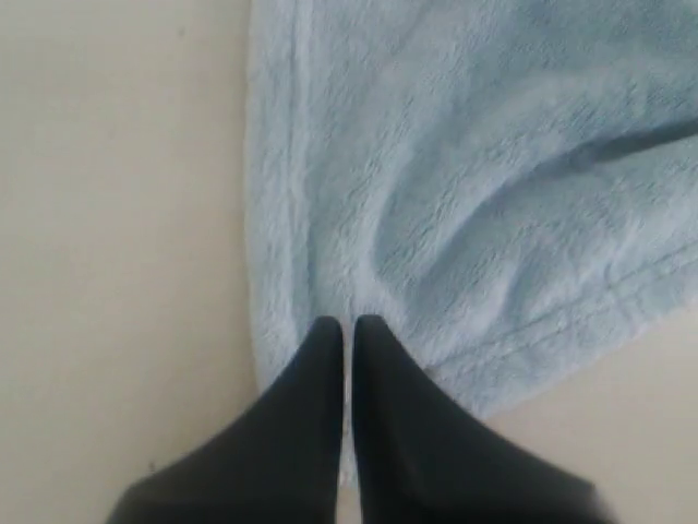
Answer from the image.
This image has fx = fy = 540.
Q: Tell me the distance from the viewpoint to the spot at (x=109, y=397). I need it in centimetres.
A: 16.2
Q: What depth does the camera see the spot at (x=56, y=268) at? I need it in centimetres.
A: 16.1
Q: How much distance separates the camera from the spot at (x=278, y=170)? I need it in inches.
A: 6.9
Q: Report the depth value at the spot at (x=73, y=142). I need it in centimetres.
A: 15.9
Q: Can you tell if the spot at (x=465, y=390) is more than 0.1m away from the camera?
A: yes
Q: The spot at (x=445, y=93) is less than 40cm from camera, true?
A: yes
